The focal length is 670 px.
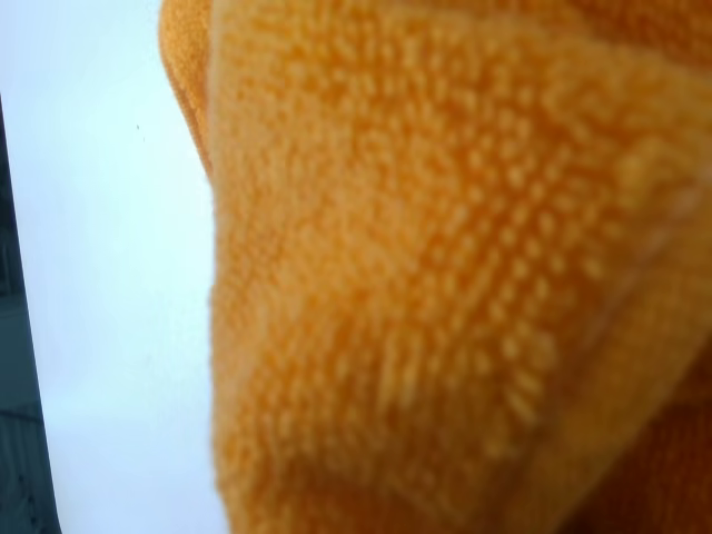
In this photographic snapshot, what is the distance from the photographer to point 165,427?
1.192ft

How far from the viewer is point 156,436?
0.379 m
